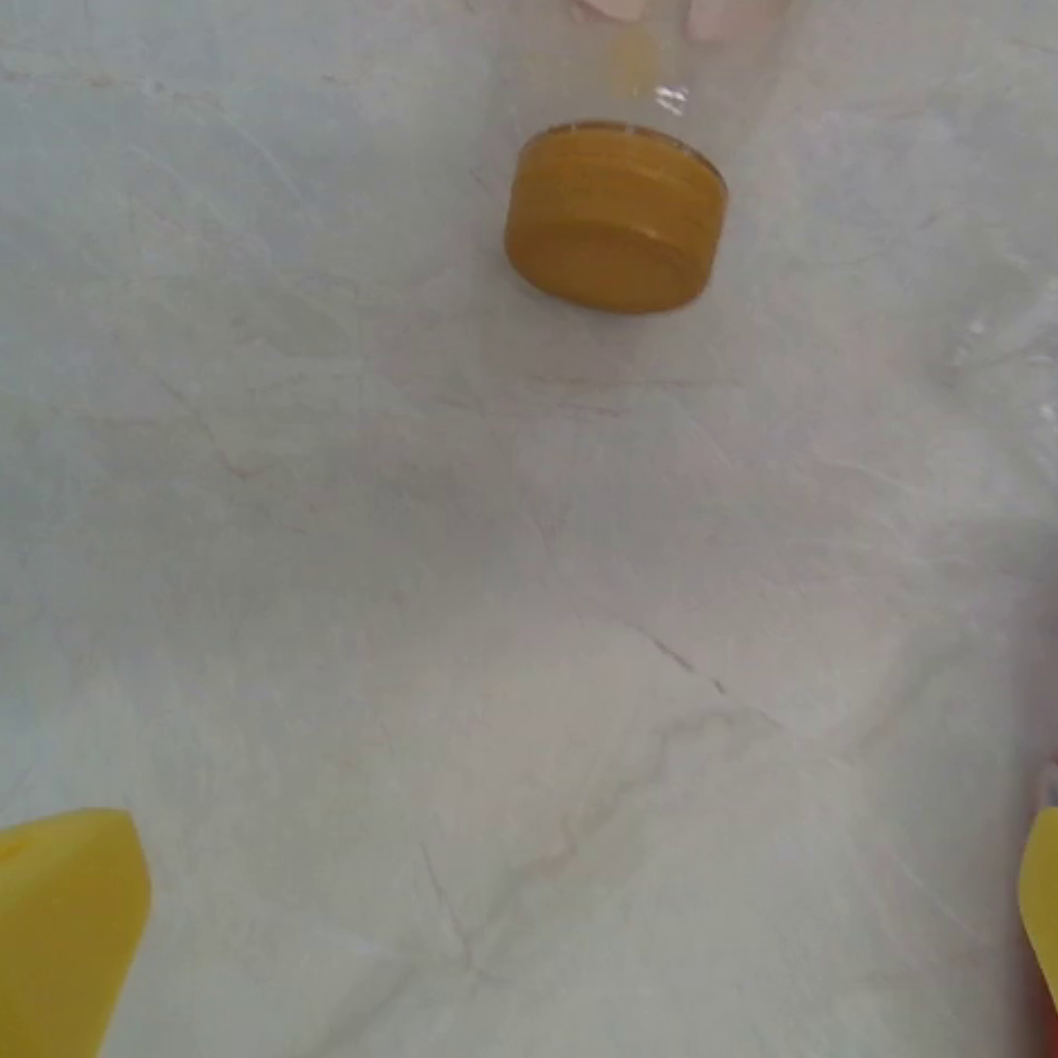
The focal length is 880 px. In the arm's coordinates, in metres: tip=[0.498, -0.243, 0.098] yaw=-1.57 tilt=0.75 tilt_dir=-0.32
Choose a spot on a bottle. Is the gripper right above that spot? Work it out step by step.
Bottle: pixel (637, 84)
Spot straight below the gripper: (469, 811)
Gap right in the image: about 0.035 m
Gap up in the image: about 0.159 m
Image right, in the arm's axes = (cos(yaw), sin(yaw)) = (cos(-1.57), sin(-1.57)) = (0.001, -1.000)
Image up, in the arm's axes = (-sin(yaw), cos(yaw)) = (1.000, 0.001)
Move = gap right * image right + gap up * image up = 0.035 * (0.001, -1.000) + 0.159 * (1.000, 0.001) = (0.159, -0.035) m
New position = tip + move = (0.498, -0.243) + (0.159, -0.035) = (0.657, -0.278) m
Length of the move = sqrt(0.159^2 + (-0.035)^2) = 0.163 m
Lined up (within 0.02 m)? 0.163 >= 0.02, so no
